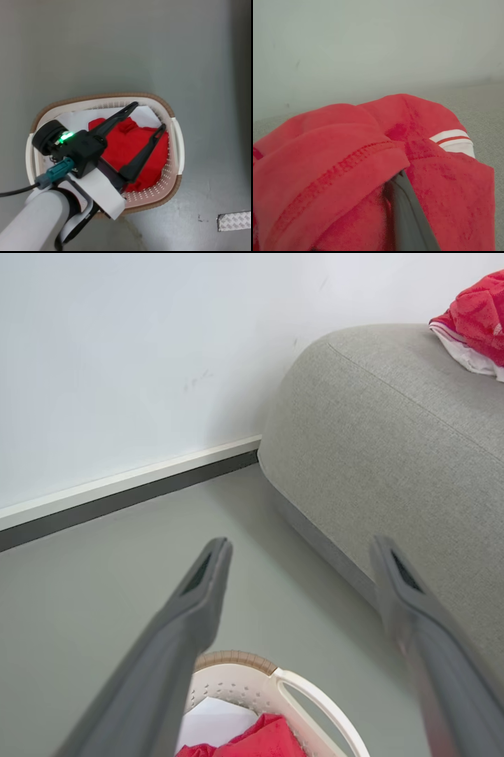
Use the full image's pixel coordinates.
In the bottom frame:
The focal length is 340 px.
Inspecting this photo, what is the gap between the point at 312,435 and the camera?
45.9 centimetres

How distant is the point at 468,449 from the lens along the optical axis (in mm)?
337

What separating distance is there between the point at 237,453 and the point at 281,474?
0.19m

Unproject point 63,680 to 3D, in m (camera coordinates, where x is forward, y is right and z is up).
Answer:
(0.403, -0.215, -0.202)

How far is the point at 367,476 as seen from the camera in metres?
0.41

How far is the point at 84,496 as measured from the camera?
0.53m

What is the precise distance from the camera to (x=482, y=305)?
32.8 centimetres

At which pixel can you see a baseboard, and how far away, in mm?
(54, 506), 510 mm

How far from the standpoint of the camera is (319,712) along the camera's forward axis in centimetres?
39.7

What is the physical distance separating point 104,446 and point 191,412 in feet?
0.47

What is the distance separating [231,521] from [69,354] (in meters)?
0.34

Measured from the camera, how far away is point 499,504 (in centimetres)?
31.5

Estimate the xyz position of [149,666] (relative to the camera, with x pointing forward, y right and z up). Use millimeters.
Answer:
(67, -20, -31)

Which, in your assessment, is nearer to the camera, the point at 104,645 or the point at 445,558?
the point at 445,558

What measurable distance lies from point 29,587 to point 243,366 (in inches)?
17.68

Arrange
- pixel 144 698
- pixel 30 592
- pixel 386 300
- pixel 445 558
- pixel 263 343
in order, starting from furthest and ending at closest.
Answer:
pixel 386 300 > pixel 263 343 > pixel 30 592 > pixel 445 558 > pixel 144 698

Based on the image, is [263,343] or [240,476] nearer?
[263,343]

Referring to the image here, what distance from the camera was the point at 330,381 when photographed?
0.43 metres
